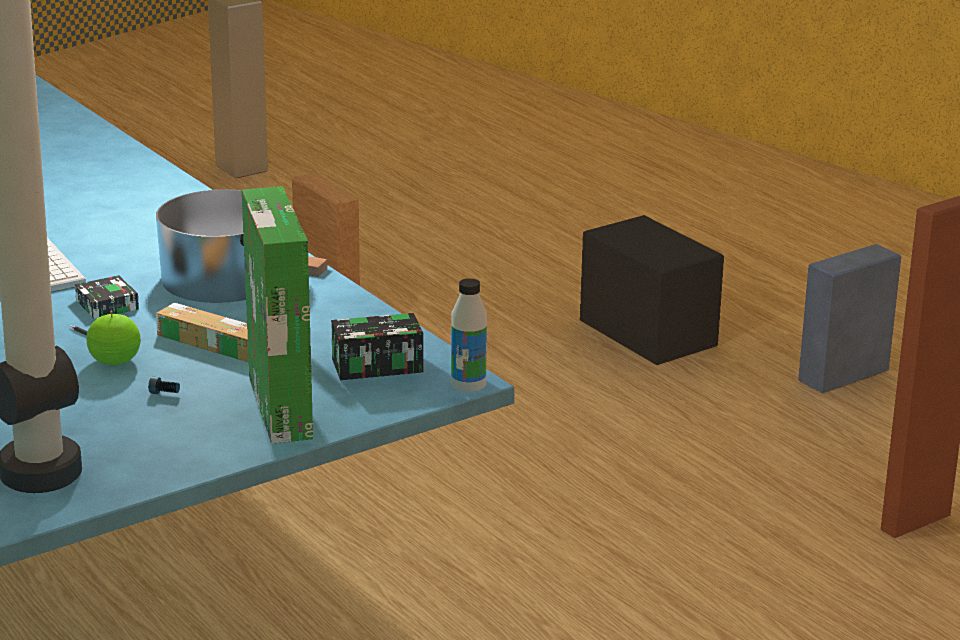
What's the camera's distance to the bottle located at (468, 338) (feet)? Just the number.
9.4
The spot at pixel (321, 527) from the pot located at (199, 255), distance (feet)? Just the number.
3.5
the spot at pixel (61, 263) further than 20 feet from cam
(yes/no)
No
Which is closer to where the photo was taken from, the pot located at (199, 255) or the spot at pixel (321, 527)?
pot located at (199, 255)
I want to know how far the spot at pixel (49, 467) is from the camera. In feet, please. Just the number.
8.6
